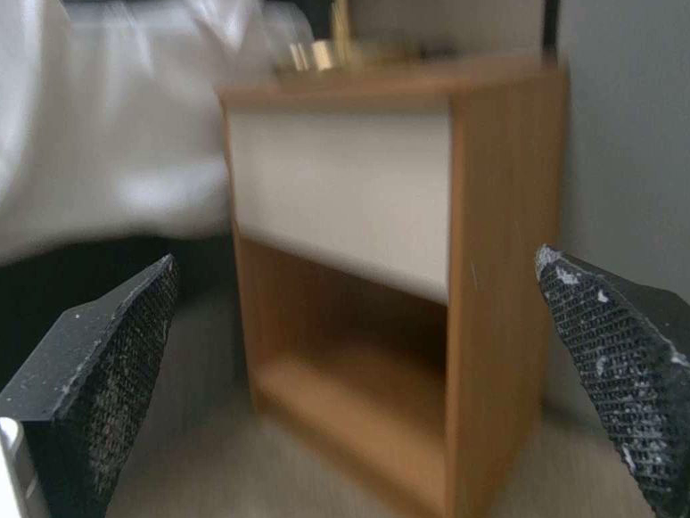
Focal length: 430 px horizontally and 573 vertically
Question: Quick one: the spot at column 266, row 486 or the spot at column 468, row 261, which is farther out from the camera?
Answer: The spot at column 266, row 486.

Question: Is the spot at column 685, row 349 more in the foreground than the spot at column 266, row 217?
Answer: Yes.

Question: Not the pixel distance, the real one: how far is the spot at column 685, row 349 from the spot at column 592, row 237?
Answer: 56.6 centimetres.

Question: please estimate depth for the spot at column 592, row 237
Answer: 58.4 centimetres.

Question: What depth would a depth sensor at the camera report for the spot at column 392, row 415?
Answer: 61.1 centimetres.

